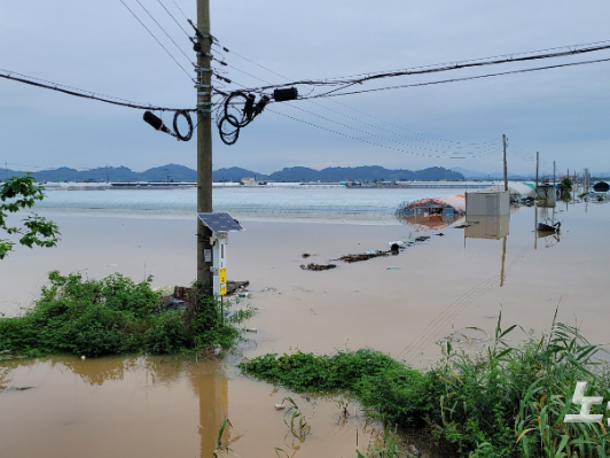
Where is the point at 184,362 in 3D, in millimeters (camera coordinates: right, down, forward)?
(-1699, 1878, 7121)

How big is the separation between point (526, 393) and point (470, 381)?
1.95 feet

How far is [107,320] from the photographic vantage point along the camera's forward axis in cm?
788

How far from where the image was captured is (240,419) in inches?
213

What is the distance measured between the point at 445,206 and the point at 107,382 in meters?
29.2

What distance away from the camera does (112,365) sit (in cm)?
711

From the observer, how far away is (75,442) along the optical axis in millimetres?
5009

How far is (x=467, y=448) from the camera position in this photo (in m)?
4.22

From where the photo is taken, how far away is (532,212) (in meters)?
37.7

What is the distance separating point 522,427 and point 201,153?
20.4 feet

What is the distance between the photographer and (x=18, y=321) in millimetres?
8211

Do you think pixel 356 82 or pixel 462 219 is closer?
pixel 356 82

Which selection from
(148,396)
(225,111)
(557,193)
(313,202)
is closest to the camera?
(148,396)

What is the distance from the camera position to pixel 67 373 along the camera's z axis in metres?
6.87

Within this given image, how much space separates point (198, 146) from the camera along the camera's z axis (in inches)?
324

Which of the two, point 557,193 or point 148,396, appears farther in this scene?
point 557,193

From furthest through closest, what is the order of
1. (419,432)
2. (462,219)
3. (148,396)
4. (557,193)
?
1. (557,193)
2. (462,219)
3. (148,396)
4. (419,432)

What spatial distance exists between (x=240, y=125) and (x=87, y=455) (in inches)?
236

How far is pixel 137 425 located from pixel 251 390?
1354mm

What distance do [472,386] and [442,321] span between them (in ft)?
15.2

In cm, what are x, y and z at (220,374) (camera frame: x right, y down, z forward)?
(-111, 193, 664)

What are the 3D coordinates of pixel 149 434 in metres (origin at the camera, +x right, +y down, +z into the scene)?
(-1.57, 2.09, 5.16)
